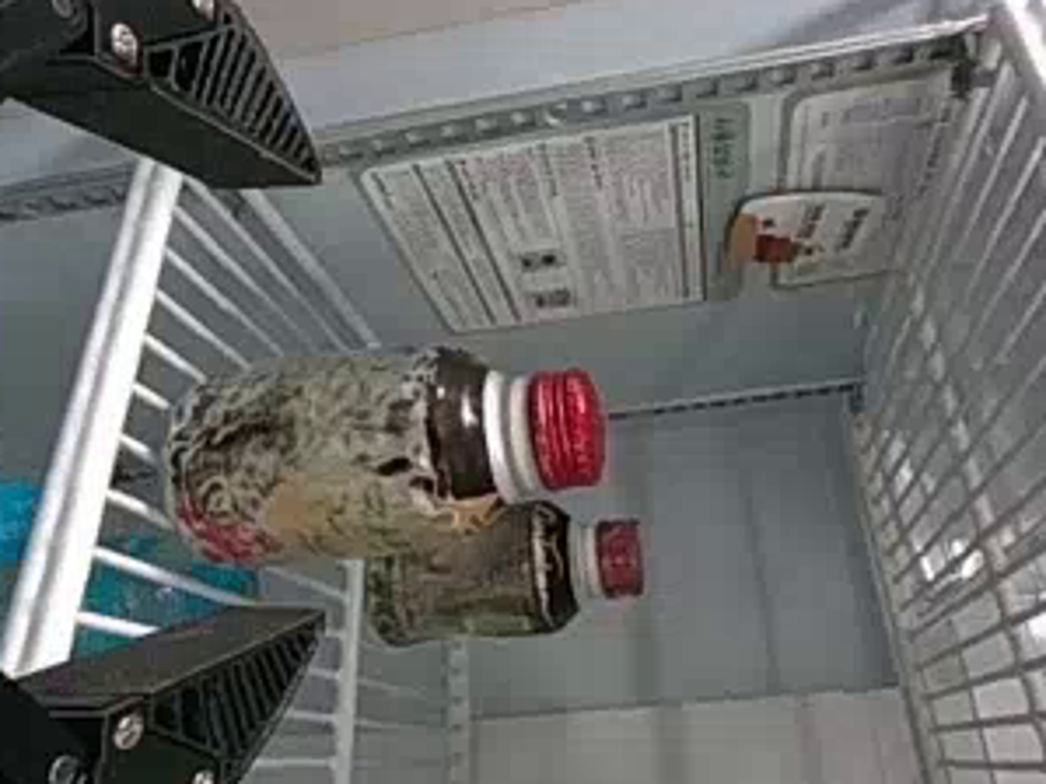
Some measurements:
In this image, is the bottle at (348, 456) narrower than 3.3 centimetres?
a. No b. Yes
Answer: a
